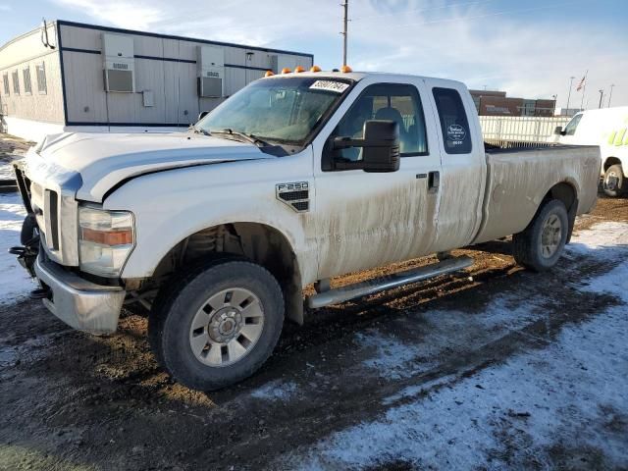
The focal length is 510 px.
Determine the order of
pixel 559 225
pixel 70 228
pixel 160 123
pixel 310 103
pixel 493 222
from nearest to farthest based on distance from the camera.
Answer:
pixel 70 228
pixel 310 103
pixel 493 222
pixel 559 225
pixel 160 123

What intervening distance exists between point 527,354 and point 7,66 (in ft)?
102

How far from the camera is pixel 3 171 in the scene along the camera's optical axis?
12891 mm

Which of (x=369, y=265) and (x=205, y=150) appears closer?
(x=205, y=150)

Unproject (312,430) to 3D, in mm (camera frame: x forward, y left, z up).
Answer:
(2963, 9, -1141)

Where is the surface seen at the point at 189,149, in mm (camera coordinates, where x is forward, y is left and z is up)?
(3234, 794, 549)

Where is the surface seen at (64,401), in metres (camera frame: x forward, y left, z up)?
(3.17, 1.56, -1.04)

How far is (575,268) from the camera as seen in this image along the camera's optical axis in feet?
20.8

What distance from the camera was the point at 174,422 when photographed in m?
3.00

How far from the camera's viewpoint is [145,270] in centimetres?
285

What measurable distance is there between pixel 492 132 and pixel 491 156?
2275 centimetres

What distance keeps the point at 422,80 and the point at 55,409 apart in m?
3.75

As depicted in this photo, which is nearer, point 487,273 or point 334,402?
point 334,402

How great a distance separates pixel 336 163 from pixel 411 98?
119cm

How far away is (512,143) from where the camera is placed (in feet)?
23.3

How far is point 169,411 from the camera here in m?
3.11

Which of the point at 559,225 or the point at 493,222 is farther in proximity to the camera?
the point at 559,225

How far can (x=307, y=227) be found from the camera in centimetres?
353

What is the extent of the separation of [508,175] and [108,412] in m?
4.13

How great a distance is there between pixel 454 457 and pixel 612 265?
15.9ft

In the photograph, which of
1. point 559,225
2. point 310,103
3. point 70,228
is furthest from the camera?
point 559,225

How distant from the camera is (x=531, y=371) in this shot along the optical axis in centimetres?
372

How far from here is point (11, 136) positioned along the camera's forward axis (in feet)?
91.2
